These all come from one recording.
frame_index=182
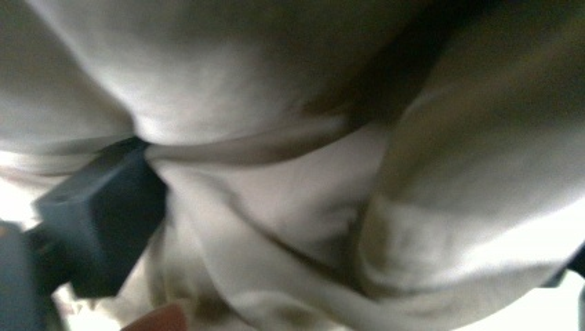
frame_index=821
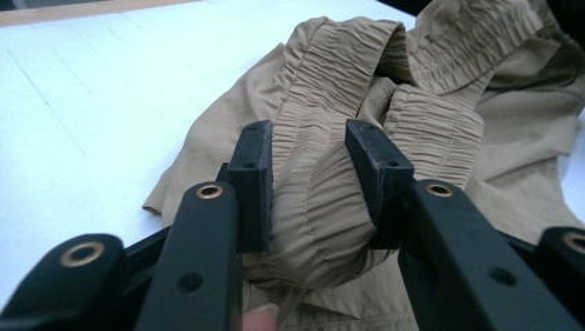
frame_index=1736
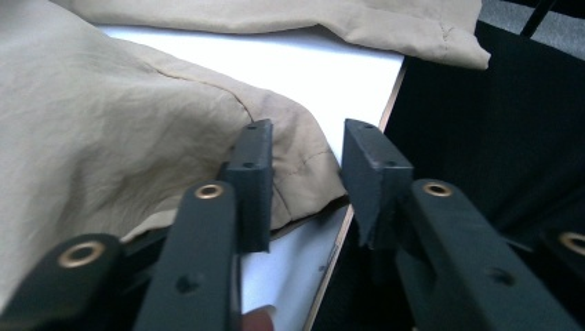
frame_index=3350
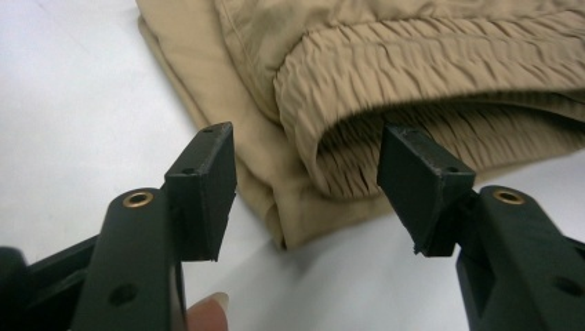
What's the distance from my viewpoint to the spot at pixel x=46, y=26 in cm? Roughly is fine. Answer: 20
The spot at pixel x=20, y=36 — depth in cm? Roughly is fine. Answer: 19
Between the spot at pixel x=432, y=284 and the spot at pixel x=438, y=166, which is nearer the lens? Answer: spot at pixel x=438, y=166
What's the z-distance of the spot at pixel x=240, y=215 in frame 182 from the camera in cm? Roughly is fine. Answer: 9
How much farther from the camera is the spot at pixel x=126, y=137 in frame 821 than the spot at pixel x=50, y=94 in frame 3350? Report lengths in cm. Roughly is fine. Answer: 5
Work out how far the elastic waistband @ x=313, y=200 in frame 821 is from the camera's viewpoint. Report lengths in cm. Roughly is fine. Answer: 10
